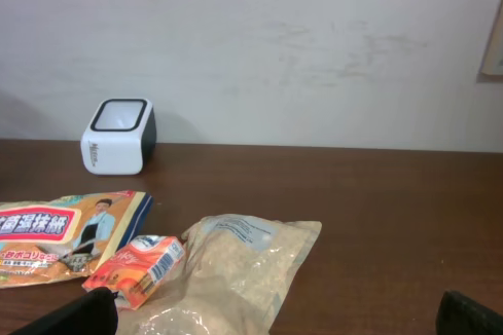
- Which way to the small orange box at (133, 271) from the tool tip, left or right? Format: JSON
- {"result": "left"}
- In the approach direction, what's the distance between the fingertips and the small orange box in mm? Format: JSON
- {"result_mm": 149}
